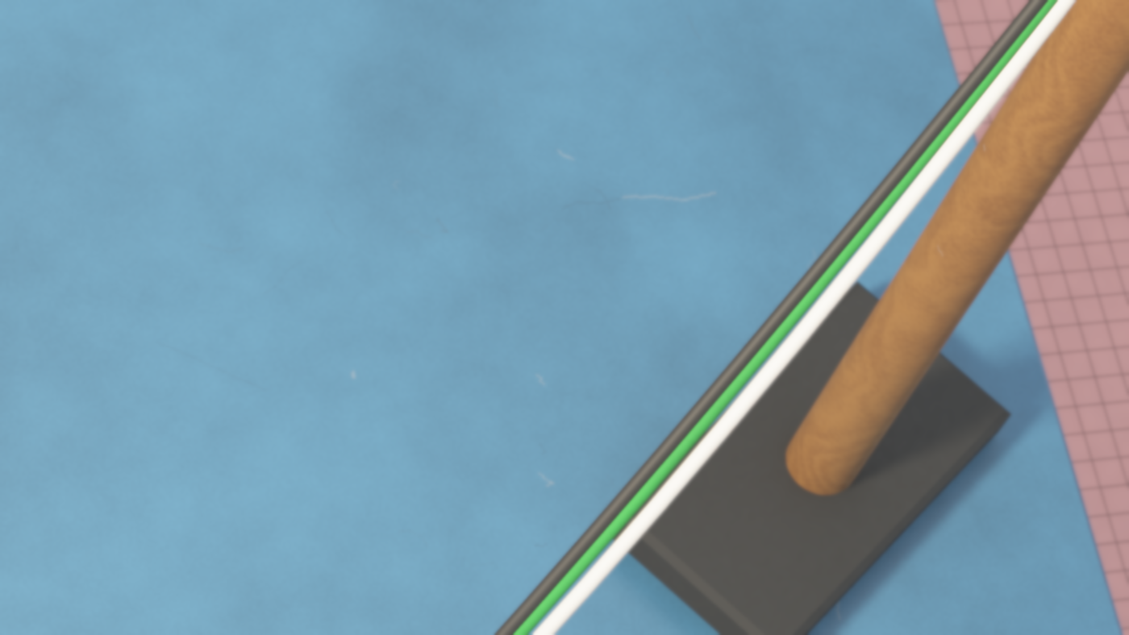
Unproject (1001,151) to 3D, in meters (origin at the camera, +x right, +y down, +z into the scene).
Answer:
(0.100, -0.038, 0.872)

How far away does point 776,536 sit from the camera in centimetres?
101.0

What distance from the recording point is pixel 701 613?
1.007 metres

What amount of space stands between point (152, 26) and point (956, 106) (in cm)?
38.5

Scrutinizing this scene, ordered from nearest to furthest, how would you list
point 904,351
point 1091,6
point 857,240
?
point 857,240, point 1091,6, point 904,351

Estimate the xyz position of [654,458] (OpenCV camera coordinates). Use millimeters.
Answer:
(18, 27, 744)

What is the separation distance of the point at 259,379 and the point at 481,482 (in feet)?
0.214

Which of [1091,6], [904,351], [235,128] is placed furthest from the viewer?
[235,128]

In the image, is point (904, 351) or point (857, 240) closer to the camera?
point (857, 240)

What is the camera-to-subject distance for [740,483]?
1.016 m

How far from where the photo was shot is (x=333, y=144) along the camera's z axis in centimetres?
105.4

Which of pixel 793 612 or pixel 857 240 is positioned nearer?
pixel 857 240

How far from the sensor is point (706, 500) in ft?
3.316

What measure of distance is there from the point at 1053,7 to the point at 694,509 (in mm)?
287

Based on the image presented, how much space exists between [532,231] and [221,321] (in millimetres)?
94

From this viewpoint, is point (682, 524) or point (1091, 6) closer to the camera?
point (1091, 6)

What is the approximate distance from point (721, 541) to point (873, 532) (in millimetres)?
43

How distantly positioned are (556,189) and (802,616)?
0.478 ft

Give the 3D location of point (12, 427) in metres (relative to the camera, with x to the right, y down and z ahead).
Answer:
(-0.144, 0.029, 0.991)

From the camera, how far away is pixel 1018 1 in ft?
6.326

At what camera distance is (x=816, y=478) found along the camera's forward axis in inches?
39.87

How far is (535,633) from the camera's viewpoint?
79.8 centimetres

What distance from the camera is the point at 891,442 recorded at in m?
1.032
